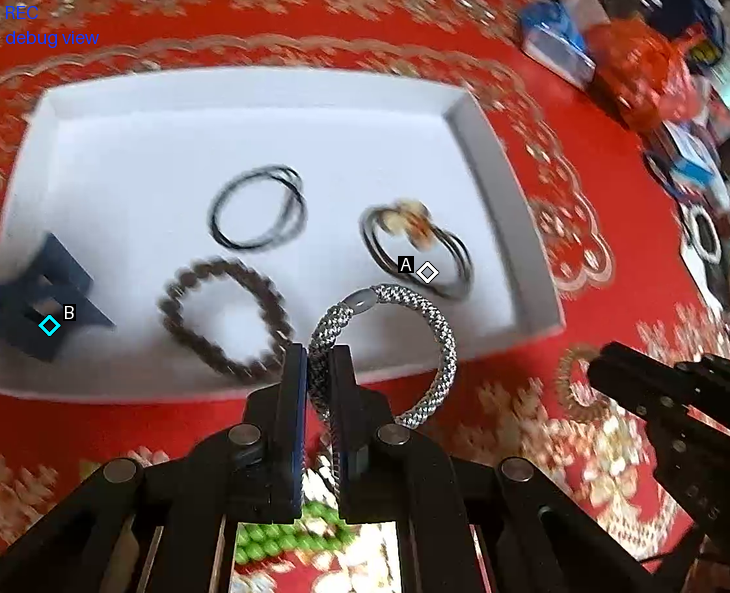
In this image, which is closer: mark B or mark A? mark B
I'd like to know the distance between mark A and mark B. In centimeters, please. 22.8cm
